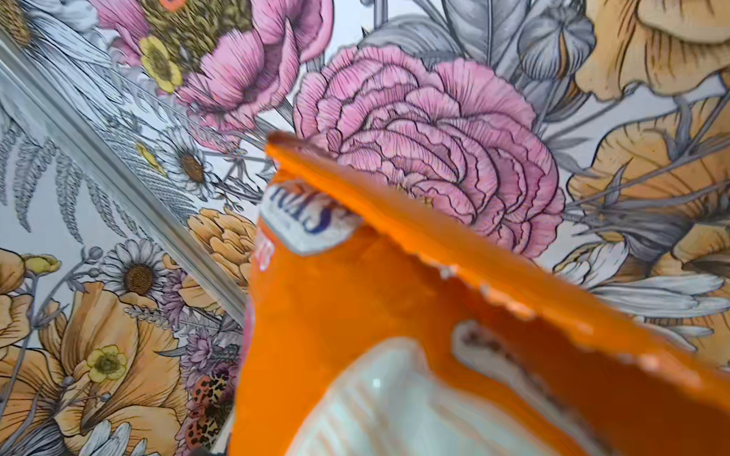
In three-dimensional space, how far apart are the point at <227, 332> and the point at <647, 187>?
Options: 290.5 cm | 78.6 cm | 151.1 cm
78.6 cm
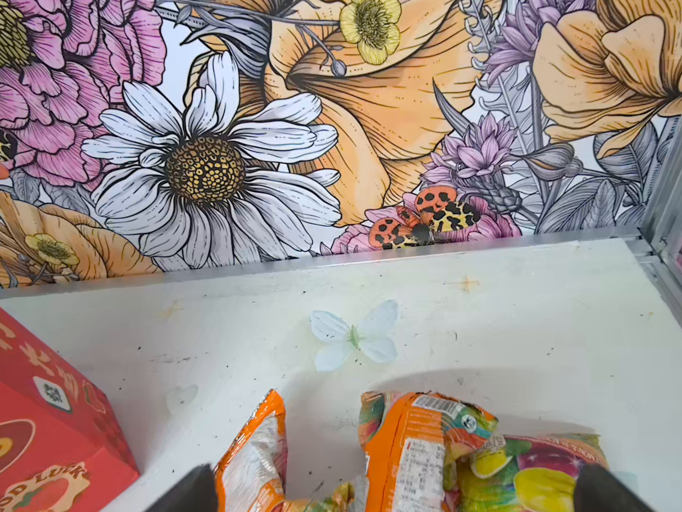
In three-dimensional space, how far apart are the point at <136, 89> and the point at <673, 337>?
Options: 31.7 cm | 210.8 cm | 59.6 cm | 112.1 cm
59.6 cm
